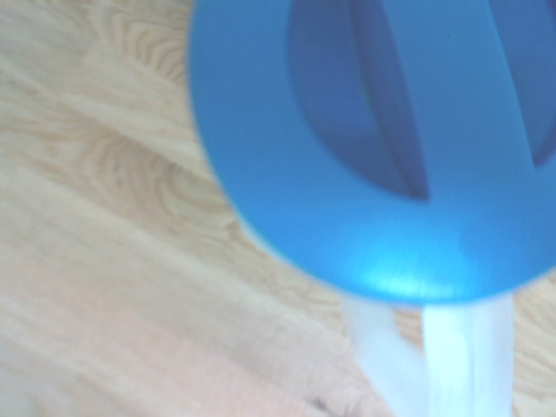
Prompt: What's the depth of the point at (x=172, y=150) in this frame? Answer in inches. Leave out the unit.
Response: 14.3

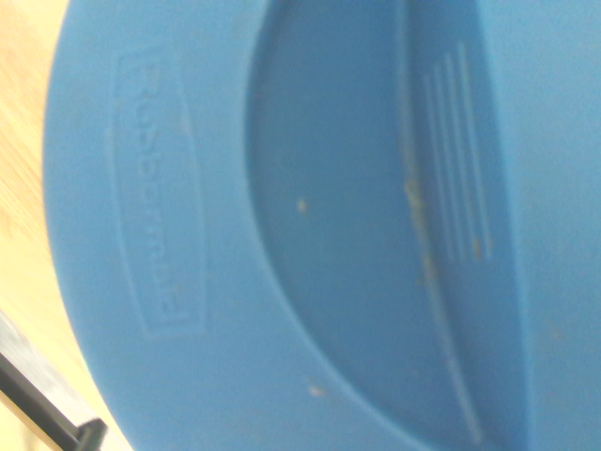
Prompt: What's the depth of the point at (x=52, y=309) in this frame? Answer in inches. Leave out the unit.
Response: 16.2

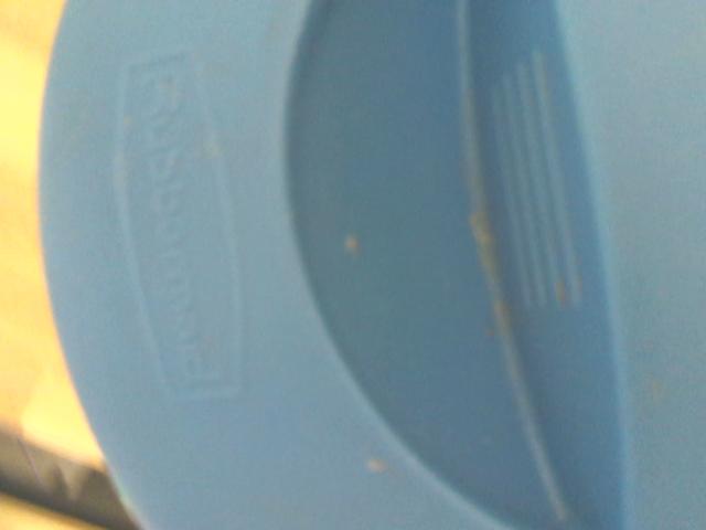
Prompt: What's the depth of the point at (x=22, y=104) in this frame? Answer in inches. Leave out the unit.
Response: 14.7

